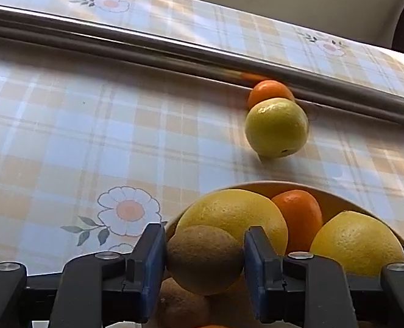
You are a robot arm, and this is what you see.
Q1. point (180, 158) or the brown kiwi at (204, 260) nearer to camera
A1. The brown kiwi at (204, 260).

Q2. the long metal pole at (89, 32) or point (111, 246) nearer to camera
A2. Point (111, 246).

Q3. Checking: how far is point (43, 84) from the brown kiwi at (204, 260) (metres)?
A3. 0.255 m.

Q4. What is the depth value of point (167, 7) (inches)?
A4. 19.5 in.

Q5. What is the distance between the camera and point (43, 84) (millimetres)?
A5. 337 mm.

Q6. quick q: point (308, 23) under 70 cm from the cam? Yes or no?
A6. No.

